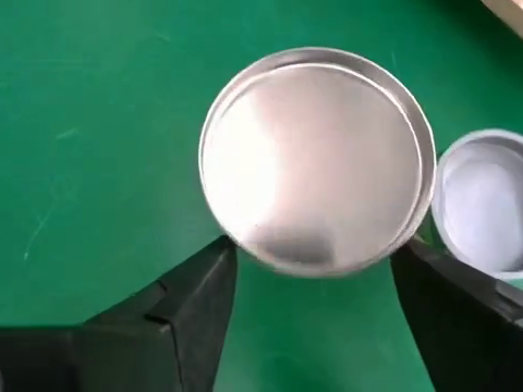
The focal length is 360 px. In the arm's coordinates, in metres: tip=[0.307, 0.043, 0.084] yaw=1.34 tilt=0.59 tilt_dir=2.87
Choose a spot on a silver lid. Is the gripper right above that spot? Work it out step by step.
Silver lid: pixel (309, 154)
Spot straight below the gripper: (323, 255)
Gap right in the image ≈ -0.004 m
Gap up in the image ≈ 0.029 m
Image right, in the arm's axes = (cos(yaw), sin(yaw)) = (cos(1.34), sin(1.34)) = (0.229, 0.973)
Image up, in the arm's axes = (-sin(yaw), cos(yaw)) = (-0.973, 0.229)
Move = gap right × image right + gap up × image up = -0.004 × (0.229, 0.973) + 0.029 × (-0.973, 0.229) = (-0.029, 0.003) m
Target = tip + move = (0.307, 0.043) + (-0.029, 0.003) = (0.278, 0.046) m
Distance to move = √((-0.029)² + 0.003²) = 0.029 m
Lined up (within 0.02 m)? 0.029 ≥ 0.02, so no
